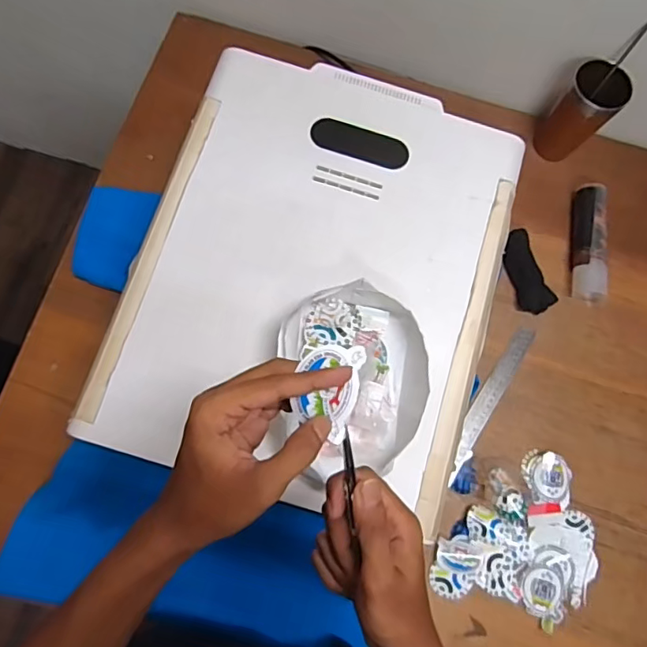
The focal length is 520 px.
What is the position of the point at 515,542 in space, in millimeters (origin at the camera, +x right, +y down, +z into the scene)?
(258, 294, 694)

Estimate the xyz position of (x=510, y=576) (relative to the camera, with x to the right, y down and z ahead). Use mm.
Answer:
(247, 335, 683)

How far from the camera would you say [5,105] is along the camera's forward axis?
1565mm

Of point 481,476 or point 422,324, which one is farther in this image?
point 481,476

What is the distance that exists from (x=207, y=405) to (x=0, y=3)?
1.629 metres

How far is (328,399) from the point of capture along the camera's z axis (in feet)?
1.113

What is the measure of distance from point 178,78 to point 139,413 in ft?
1.947

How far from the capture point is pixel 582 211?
2.638 ft

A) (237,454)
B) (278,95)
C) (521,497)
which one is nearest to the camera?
(237,454)

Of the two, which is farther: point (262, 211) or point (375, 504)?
point (262, 211)

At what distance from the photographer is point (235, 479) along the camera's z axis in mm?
312

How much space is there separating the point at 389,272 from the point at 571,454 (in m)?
0.403

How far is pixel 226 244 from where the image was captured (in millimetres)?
575

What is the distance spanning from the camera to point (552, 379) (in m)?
0.753

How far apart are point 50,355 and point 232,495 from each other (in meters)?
0.506

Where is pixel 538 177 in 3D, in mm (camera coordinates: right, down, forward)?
(352, -240, 845)

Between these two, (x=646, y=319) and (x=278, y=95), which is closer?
(x=278, y=95)

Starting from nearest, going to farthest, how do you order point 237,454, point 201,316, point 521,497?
point 237,454 → point 201,316 → point 521,497

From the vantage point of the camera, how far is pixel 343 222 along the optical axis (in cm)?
60.5

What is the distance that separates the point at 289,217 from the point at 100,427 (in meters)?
0.305

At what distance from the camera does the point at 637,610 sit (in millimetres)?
693

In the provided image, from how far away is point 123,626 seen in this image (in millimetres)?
329

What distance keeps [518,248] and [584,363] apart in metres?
0.196
